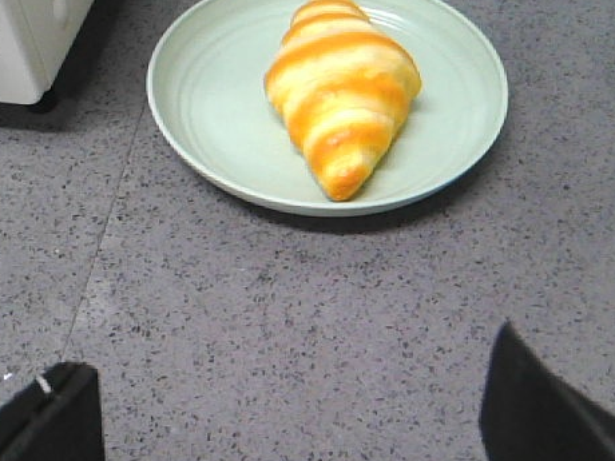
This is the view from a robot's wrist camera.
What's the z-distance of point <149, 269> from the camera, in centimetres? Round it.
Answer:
31 centimetres.
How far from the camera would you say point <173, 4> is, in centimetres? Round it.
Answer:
45 centimetres.
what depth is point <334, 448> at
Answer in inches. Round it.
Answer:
10 inches.
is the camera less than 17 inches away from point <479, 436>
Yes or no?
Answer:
Yes.
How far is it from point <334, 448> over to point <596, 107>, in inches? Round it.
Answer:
10 inches.
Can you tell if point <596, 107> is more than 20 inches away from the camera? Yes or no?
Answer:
No.
